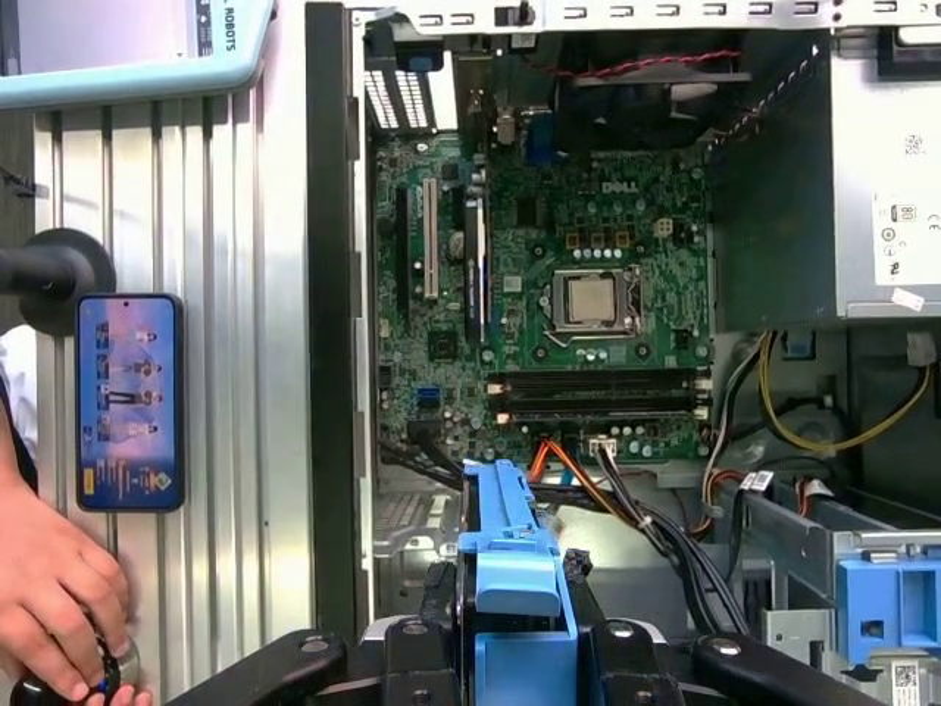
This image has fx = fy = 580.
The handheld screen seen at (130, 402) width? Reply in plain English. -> 8.1 cm, roughly.
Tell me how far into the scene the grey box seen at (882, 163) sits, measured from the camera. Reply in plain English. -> Somewhere near 28.4 cm.
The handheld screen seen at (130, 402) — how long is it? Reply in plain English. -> Maybe 16.4 cm.
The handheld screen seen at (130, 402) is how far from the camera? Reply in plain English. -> About 43.7 cm.
